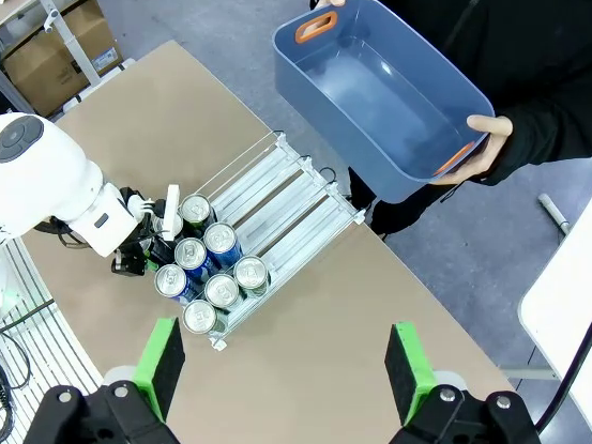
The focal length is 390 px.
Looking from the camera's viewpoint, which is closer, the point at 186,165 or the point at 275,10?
the point at 186,165

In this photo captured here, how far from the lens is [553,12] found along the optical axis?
0.394 m

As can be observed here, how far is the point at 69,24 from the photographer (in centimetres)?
157.7

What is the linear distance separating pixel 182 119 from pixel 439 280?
4.464 ft

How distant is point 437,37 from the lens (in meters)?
0.561

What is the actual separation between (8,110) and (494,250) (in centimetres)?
258.8

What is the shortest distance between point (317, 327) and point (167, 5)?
226.0 centimetres

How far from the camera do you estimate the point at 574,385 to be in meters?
0.674

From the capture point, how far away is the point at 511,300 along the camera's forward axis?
1668 mm

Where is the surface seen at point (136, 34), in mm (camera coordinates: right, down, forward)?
(-954, -1140, 2002)

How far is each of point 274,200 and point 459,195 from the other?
136.9 centimetres

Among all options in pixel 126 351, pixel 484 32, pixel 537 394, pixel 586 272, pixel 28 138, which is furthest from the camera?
pixel 537 394

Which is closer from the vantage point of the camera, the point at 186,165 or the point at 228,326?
the point at 228,326

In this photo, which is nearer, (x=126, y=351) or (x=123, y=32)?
(x=126, y=351)

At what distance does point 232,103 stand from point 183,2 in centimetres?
176.3

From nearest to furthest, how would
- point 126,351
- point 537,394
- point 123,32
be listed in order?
point 126,351
point 537,394
point 123,32

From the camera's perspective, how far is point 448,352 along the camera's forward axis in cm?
68.7

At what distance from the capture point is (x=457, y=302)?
1.660 m

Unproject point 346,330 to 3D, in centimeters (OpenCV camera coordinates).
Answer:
(9.5, 20.1, 69.5)

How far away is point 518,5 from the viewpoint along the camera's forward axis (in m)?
0.426

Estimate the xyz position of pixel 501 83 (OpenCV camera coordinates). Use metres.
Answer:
(0.334, -0.222, 0.535)

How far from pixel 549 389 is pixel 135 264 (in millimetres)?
1955

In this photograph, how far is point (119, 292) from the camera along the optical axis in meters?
0.700
